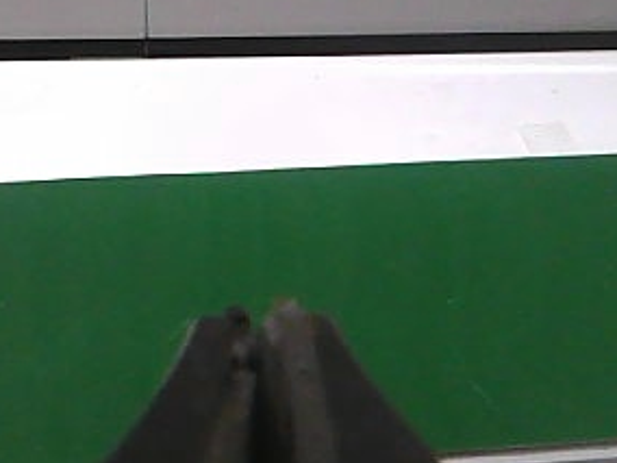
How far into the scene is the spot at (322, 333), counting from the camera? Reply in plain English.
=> The spot at (322, 333) has a depth from the camera of 10.9 centimeters.
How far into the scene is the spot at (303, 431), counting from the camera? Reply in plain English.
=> The spot at (303, 431) has a depth from the camera of 9.1 centimeters.
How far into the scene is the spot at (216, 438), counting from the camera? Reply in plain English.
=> The spot at (216, 438) has a depth from the camera of 9.0 centimeters.
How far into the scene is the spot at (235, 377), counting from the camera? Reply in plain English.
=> The spot at (235, 377) has a depth from the camera of 10.4 centimeters.
